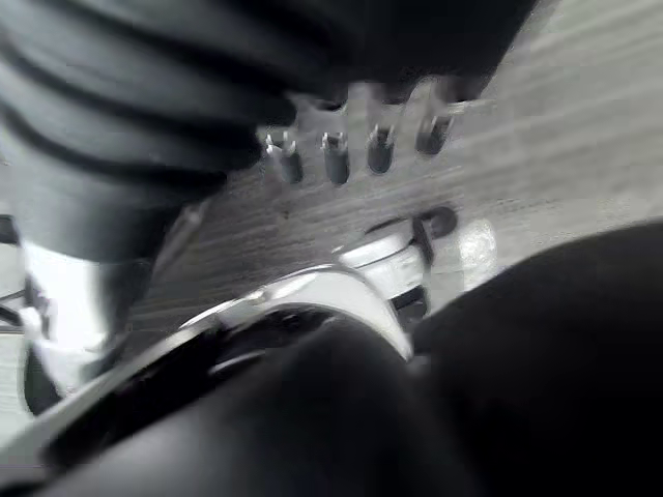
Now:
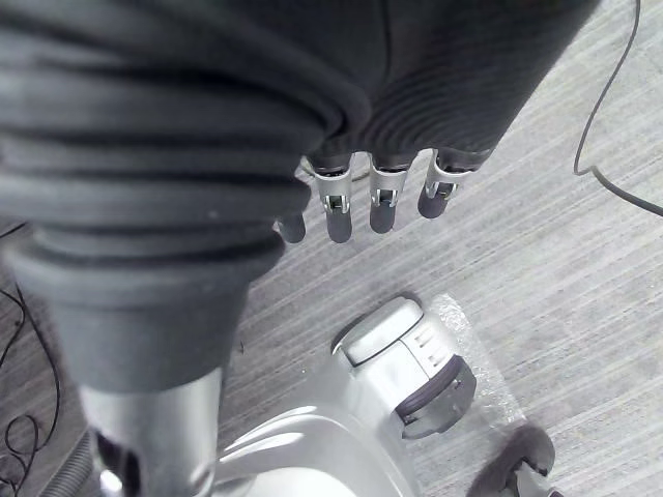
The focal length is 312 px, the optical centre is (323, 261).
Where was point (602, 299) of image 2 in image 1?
hidden
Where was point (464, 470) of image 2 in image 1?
hidden
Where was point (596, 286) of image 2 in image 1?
hidden
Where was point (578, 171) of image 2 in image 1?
out of view
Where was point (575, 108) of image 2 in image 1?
out of view
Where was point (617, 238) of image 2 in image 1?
out of view
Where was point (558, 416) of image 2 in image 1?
hidden
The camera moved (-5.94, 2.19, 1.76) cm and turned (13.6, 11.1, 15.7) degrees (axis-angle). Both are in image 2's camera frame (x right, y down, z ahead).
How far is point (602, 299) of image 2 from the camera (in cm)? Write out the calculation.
Same point in image 1: hidden, so can't triangulate
Depth ≈ 51.5 cm
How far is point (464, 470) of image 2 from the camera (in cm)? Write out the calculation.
Same point in image 1: hidden, so can't triangulate
Depth ≈ 53.5 cm
